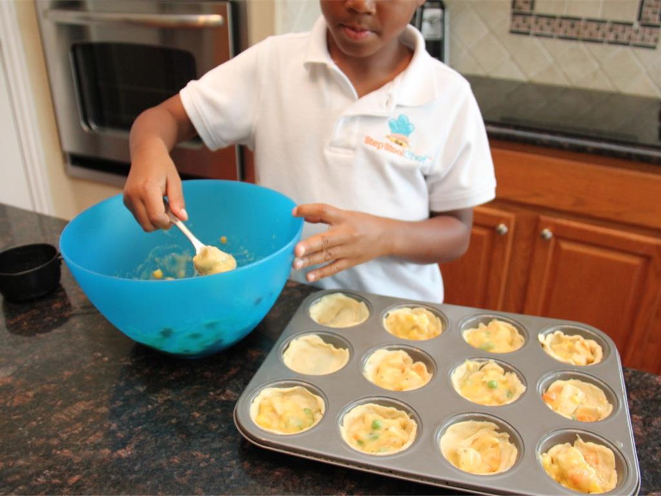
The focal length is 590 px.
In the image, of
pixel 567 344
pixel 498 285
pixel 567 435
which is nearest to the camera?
pixel 567 435

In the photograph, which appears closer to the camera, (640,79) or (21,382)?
(21,382)

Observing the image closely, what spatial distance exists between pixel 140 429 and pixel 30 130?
6.43ft

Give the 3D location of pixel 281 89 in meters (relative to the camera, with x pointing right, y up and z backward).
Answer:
(-0.09, 0.30, -1.12)

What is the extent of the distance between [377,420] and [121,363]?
368 mm

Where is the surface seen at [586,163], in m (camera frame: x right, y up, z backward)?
(0.71, 0.24, -1.62)

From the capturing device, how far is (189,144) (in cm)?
201

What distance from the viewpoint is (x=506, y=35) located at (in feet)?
6.93

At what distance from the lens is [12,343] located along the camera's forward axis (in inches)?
33.6

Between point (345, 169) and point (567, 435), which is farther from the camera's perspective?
point (345, 169)

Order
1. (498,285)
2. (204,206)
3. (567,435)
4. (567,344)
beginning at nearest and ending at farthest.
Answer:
(567,435), (567,344), (204,206), (498,285)

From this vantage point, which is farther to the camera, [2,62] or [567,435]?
[2,62]

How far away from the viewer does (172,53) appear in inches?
75.9

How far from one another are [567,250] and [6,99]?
2070mm

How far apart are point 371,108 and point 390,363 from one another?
0.47 meters

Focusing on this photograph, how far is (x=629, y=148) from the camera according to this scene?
1544mm

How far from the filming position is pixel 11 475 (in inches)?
25.1

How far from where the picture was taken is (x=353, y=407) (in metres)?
0.73

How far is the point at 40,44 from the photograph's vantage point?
217cm

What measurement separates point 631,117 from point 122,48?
5.49ft

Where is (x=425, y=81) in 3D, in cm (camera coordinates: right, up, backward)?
(17, 30, -105)

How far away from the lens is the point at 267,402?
73cm

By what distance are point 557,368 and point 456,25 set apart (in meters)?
1.70
